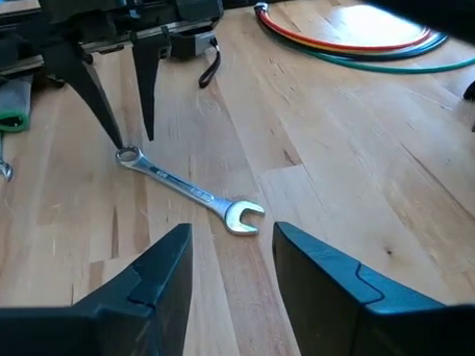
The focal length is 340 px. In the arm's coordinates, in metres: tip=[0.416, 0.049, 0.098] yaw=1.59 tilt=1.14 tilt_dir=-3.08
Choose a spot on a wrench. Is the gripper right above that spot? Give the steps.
Wrench: at (230, 209)
Going straight down, the gripper lands at: (240, 350)
Gap right in the picture ~ 0.000 m
Gap up in the picture ~ 0.095 m
Picture right, in the arm's axes = (cos(yaw), sin(yaw)) = (cos(1.59), sin(1.59)) = (-0.019, 1.000)
Picture up, in the arm's axes = (-sin(yaw), cos(yaw)) = (-1.000, -0.019)
Move = gap right * picture right + gap up * picture up = 0.000 * (-0.019, 1.000) + 0.095 * (-1.000, -0.019) = (-0.095, -0.002) m
Target = tip + move = (0.416, 0.049) + (-0.095, -0.002) = (0.321, 0.047) m
Length of the move = sqrt((-0.095)**2 + (-0.002)**2) = 0.095 m
Lined up (within 0.02 m)? 0.095 >= 0.02, so no
